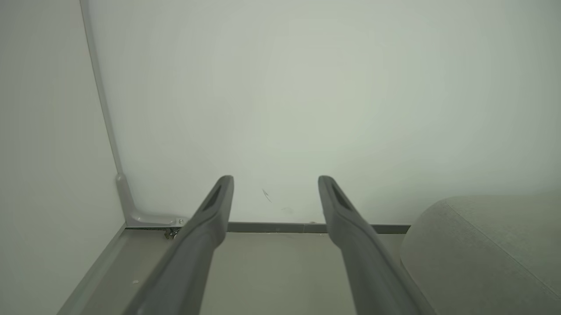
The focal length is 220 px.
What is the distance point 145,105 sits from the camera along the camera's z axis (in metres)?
0.655

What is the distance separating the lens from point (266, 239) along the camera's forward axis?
836 mm

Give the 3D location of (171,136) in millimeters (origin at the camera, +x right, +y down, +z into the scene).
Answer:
(-355, -52, 699)

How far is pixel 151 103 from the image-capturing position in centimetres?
65.5

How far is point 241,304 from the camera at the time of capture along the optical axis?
1.985 ft

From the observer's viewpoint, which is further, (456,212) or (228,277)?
(228,277)

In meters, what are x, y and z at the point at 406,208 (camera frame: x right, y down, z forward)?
(0.526, 0.236, 0.883)

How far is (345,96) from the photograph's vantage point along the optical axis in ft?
2.232

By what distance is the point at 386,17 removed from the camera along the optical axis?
0.593 meters

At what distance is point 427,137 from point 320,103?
1.378ft

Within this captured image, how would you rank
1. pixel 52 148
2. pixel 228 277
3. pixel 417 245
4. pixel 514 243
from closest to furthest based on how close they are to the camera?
pixel 514 243
pixel 52 148
pixel 417 245
pixel 228 277

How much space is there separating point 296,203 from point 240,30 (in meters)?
0.619

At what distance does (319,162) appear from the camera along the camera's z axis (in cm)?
76.9

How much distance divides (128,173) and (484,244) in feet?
3.304

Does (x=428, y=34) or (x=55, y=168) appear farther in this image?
(x=428, y=34)

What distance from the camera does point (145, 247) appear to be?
751 mm

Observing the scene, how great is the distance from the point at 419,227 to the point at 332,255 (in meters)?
0.323

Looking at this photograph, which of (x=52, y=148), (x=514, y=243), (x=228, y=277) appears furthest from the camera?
(x=228, y=277)

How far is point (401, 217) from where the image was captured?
2.951 ft

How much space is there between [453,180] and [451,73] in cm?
43.0

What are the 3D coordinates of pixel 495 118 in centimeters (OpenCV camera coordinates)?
(77.9, -12.4, 73.5)

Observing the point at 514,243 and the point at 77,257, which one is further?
the point at 77,257

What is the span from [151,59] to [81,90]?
19.7 centimetres
